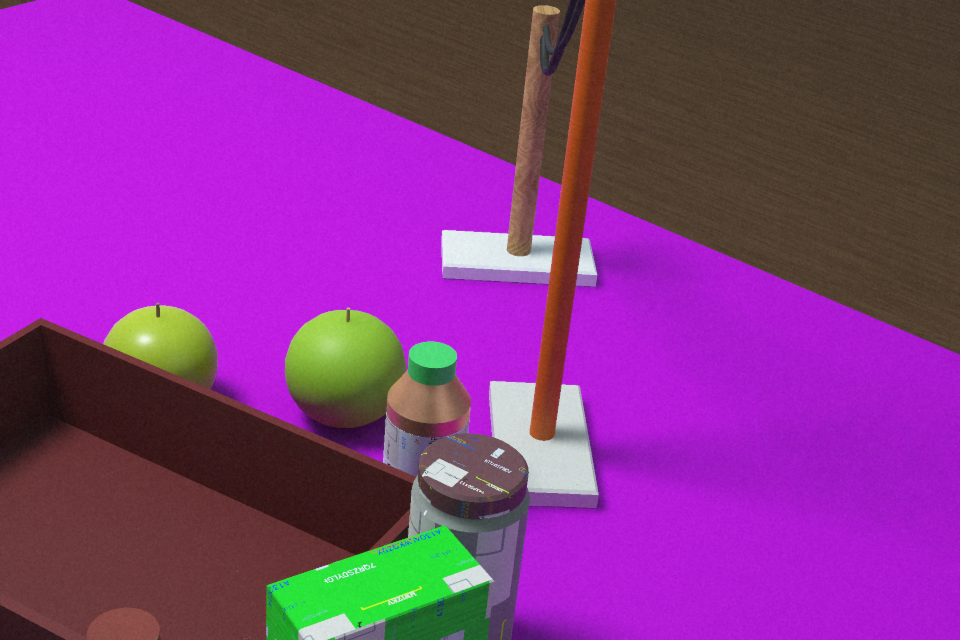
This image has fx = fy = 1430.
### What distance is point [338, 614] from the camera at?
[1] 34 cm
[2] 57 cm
2

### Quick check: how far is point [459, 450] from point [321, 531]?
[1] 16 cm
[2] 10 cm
1

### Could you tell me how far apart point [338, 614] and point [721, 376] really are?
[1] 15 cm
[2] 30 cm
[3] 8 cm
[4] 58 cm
4

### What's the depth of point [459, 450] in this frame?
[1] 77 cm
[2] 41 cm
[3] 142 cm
1

